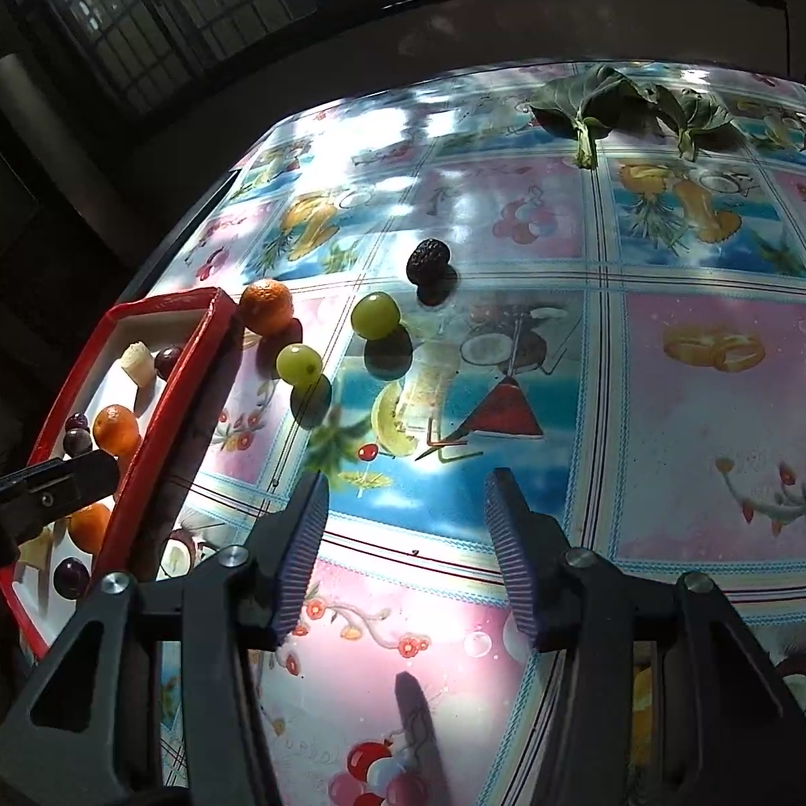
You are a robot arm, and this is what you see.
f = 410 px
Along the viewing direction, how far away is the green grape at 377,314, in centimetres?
20.7
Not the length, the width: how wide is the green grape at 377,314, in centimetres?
2.6
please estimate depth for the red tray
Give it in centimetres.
31.1
